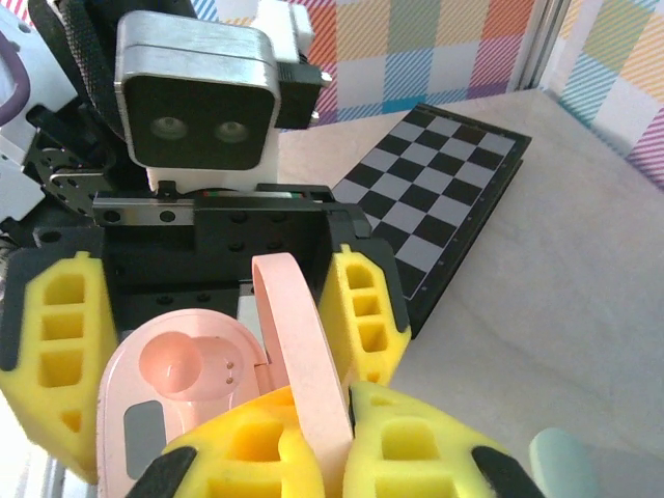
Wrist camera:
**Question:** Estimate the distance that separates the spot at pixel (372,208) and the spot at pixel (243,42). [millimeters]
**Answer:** 392

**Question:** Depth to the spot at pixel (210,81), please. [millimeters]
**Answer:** 104

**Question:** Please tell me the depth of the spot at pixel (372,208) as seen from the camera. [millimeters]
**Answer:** 496

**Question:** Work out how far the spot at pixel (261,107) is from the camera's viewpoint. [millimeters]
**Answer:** 116

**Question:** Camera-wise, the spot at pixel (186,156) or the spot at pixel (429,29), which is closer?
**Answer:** spot at pixel (186,156)

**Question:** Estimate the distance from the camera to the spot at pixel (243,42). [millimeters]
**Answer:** 112

